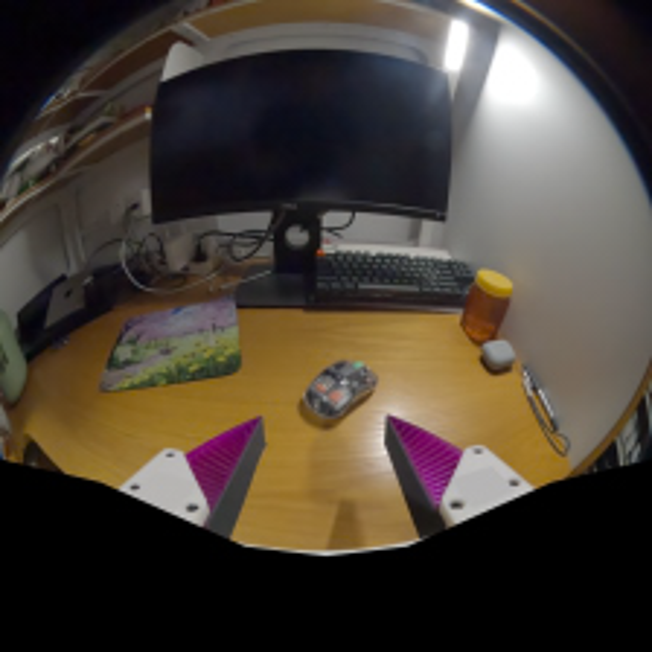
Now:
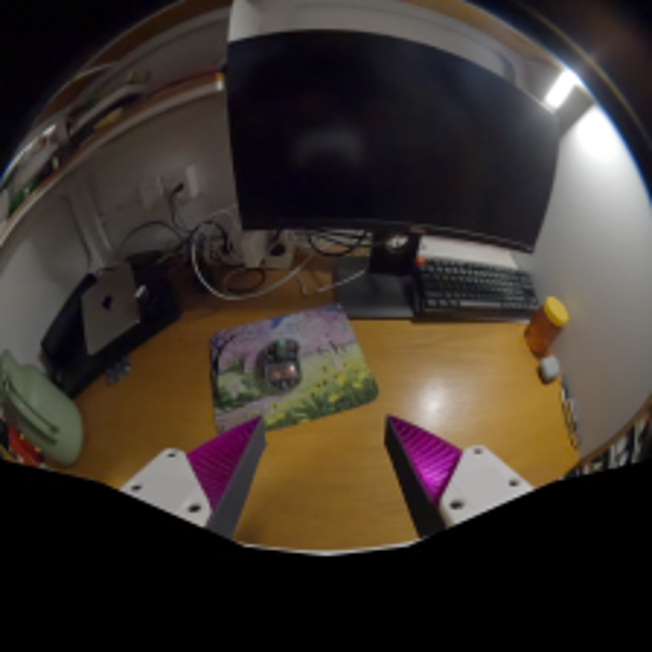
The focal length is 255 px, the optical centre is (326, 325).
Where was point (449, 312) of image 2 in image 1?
[349, 299]
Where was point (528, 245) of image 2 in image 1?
[438, 211]
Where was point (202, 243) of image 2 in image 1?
[147, 255]
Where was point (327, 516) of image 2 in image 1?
hidden
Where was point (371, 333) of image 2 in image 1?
[256, 318]
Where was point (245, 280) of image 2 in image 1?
[169, 283]
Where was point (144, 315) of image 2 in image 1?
[87, 302]
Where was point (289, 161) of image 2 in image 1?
[183, 163]
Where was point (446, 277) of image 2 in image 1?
[347, 265]
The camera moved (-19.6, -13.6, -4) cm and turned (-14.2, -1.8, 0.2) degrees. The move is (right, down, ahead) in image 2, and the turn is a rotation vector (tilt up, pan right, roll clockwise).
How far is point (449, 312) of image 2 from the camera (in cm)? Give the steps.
In image 1: (349, 299)
Lens distortion: too large to triangulate
Estimated depth ≈ 47.0 cm
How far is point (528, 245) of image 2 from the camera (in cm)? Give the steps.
In image 1: (438, 211)
Lens distortion: too large to triangulate
Estimated depth ≈ 36.7 cm
